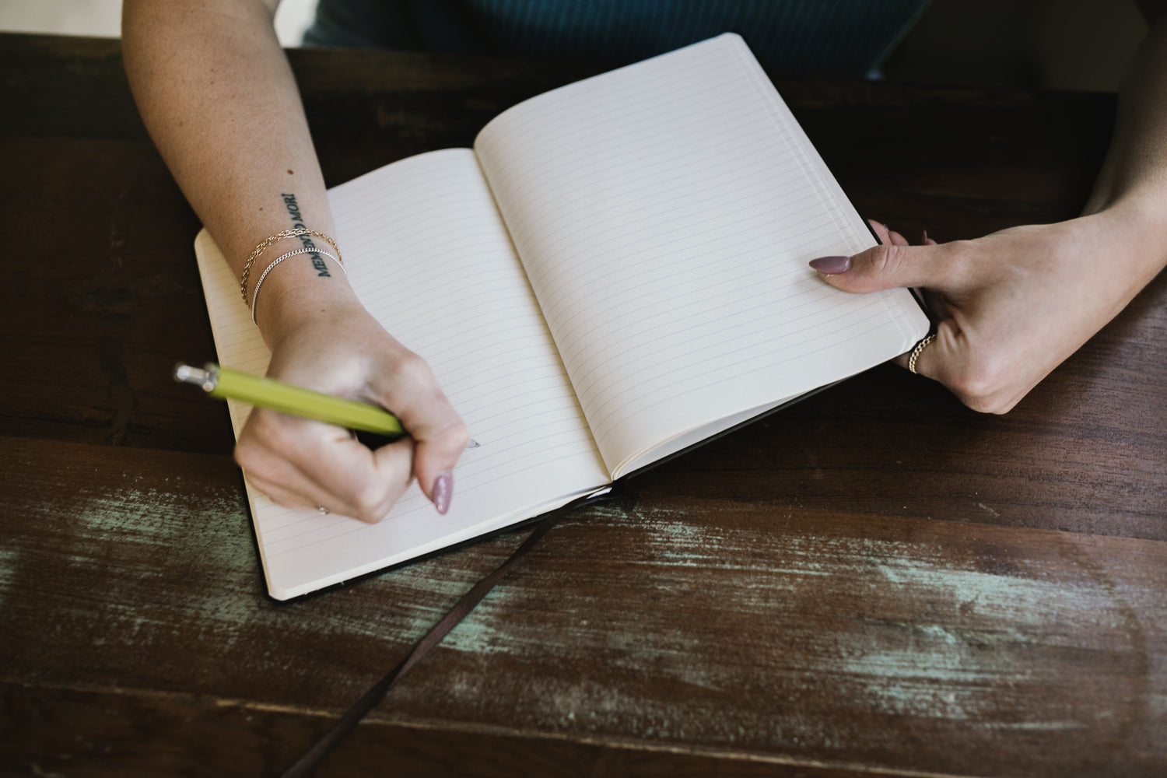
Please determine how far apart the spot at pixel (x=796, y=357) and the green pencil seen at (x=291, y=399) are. 21.2cm
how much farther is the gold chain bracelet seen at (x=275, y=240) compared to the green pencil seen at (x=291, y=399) 10.6cm
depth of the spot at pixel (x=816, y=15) 56.8cm
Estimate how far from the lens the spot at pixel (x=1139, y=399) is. 40.6cm
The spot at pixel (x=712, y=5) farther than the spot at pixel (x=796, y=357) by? 18.6cm
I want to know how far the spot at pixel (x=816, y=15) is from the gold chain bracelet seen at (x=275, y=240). 39.3cm
